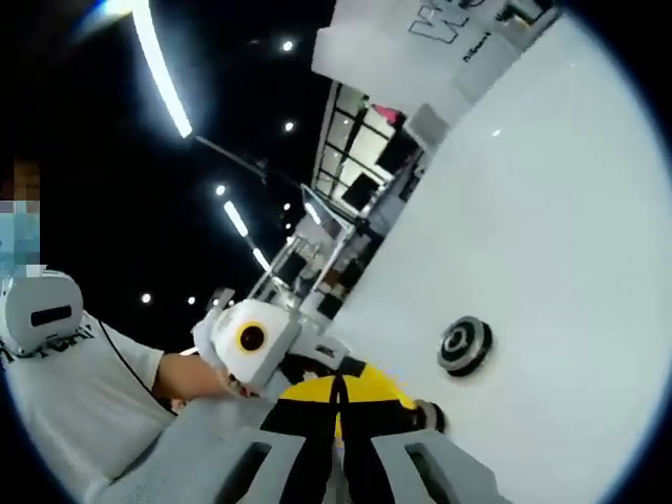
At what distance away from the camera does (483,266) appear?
0.18 m

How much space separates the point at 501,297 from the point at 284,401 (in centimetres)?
16.7

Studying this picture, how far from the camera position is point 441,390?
0.435ft

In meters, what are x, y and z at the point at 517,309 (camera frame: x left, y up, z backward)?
(-0.128, -0.030, -0.119)

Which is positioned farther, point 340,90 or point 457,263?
point 340,90

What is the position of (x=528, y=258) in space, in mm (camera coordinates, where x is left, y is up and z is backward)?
(-156, 7, -133)

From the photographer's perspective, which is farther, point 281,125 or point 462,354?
point 281,125

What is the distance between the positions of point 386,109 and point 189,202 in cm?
282.6

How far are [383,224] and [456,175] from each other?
1.86 m

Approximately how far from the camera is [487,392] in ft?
0.32

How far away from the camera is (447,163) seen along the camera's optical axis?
582 millimetres

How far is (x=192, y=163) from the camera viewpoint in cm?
212.0

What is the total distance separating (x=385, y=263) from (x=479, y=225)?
23.9 cm

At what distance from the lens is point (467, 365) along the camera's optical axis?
4.81 inches

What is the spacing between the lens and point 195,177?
233.5cm

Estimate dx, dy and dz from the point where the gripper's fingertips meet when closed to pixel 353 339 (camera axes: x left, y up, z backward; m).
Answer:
(-0.018, -0.049, -0.204)

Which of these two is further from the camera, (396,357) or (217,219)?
(217,219)

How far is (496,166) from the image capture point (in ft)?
0.91

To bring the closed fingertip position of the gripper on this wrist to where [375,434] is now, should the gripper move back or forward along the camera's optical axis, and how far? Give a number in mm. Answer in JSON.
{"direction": "back", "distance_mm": 69}

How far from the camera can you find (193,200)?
256.6 cm

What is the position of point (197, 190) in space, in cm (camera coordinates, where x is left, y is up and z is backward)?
(197.8, 108.1, -252.6)

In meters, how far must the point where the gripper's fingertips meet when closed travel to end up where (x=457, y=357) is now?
0.08

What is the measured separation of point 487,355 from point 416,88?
2516mm

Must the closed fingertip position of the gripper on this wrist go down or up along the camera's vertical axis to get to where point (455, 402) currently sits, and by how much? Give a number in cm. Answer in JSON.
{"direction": "down", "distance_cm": 2.9}

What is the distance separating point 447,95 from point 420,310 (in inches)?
93.04

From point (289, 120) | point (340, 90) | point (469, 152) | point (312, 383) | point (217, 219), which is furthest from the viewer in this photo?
point (217, 219)

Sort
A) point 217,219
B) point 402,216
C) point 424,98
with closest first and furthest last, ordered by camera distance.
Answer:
point 402,216 < point 424,98 < point 217,219
